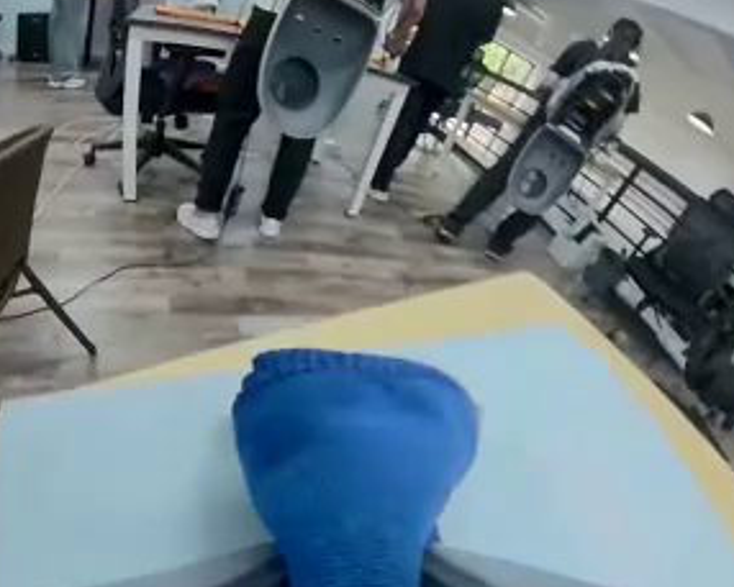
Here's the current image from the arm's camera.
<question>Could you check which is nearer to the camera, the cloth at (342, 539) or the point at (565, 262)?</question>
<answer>The cloth at (342, 539)</answer>
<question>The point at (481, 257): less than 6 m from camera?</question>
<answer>Yes</answer>
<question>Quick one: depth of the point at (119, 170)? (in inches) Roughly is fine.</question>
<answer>72 in</answer>
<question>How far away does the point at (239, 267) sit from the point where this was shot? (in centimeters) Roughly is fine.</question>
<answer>155 cm</answer>
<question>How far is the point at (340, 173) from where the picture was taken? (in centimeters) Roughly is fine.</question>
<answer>272 cm</answer>
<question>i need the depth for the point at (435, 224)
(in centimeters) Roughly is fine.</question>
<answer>254 cm</answer>
